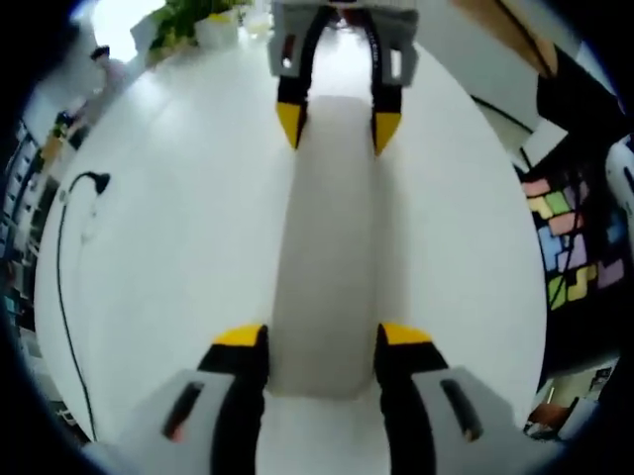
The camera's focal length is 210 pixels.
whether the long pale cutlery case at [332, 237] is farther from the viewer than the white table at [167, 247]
nope
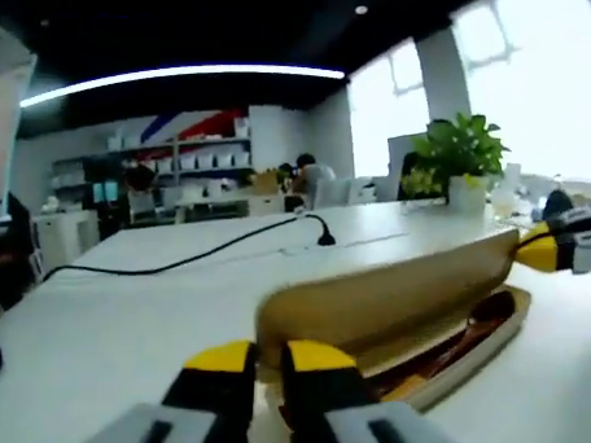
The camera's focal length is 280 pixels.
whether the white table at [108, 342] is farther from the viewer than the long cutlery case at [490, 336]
yep
